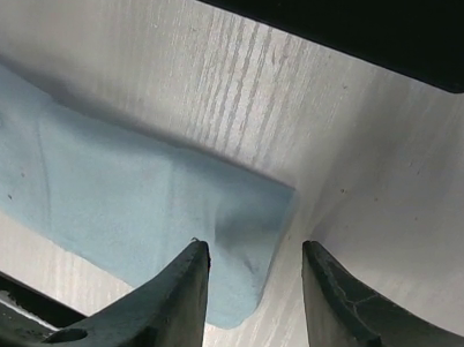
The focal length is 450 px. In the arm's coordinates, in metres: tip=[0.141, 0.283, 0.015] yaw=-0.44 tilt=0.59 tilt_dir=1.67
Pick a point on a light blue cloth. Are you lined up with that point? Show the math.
Light blue cloth: pixel (120, 196)
Going straight down, the gripper lands at: (261, 241)
Offset right in the image: about -0.055 m
Offset up in the image: about 0.009 m
Image right, in the arm's axes = (cos(yaw), sin(yaw)) = (cos(-0.44), sin(-0.44)) = (0.905, -0.426)
Image up, in the arm's axes = (-sin(yaw), cos(yaw)) = (0.426, 0.905)
Move = offset right * image right + offset up * image up = -0.055 * (0.905, -0.426) + 0.009 * (0.426, 0.905) = (-0.046, 0.032) m
Target = tip + move = (0.141, 0.283) + (-0.046, 0.032) = (0.095, 0.315) m
Distance to move = sqrt((-0.046)^2 + 0.032^2) = 0.056 m
Lined up (within 0.02 m)? 0.056 >= 0.02, so no
